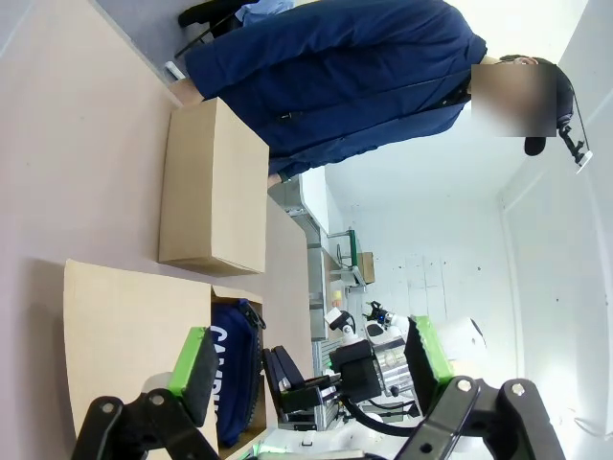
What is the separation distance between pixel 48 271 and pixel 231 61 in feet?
1.904

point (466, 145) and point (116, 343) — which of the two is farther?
point (466, 145)

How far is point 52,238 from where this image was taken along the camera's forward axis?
0.887 feet

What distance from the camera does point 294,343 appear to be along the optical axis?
1.008 meters

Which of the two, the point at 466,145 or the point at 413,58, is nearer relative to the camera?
the point at 413,58

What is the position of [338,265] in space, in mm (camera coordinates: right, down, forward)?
(226, 220, 2459)

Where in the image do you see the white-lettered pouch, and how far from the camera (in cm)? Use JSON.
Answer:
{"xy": [234, 369], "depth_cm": 45.1}

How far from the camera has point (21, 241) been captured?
233 mm

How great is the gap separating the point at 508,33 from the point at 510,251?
2278 mm

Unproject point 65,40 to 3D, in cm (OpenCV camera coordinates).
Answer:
(-27.0, -21.7, 27.6)

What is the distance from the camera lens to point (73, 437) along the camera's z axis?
0.242m

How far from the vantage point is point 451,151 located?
9.386 ft

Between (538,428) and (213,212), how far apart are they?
41.5 centimetres

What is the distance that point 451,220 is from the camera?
11.634 ft

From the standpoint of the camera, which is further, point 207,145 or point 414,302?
point 414,302

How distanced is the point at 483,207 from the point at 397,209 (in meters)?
0.972

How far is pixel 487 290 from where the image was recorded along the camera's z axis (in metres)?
3.242

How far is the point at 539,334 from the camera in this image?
2603 millimetres
